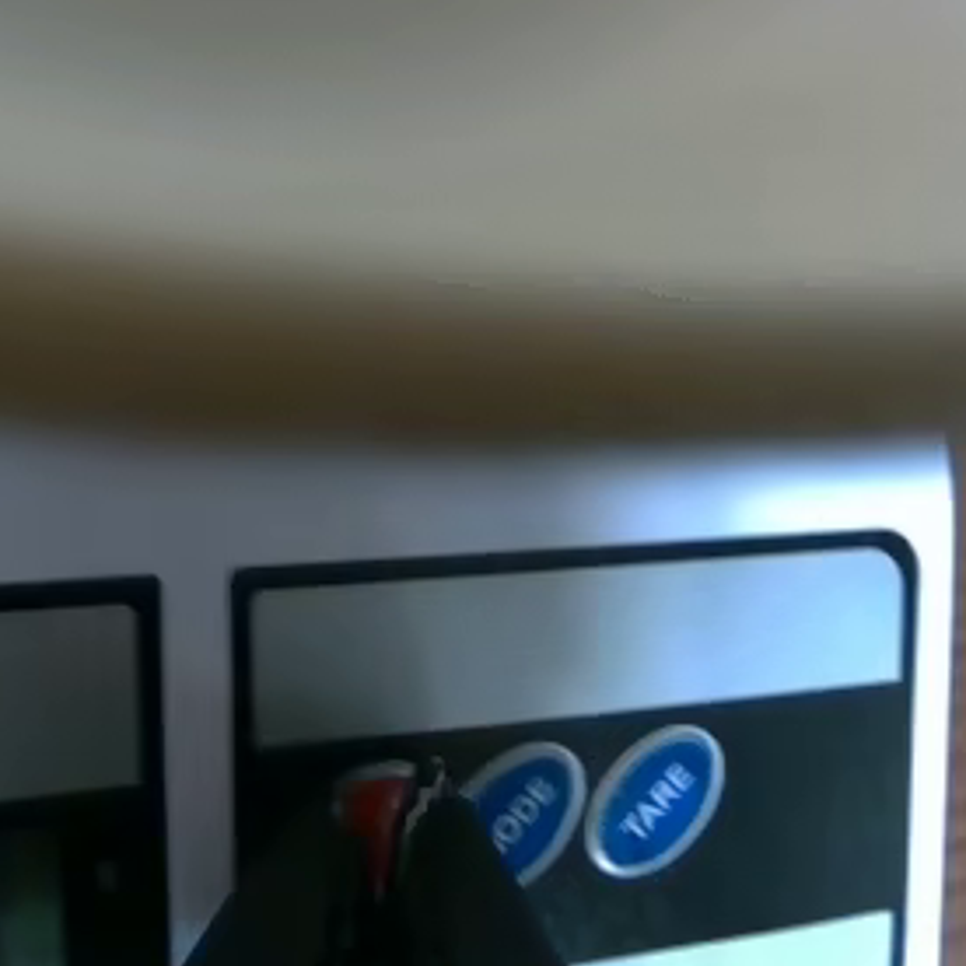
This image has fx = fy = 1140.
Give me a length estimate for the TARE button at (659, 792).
0.6 inches.
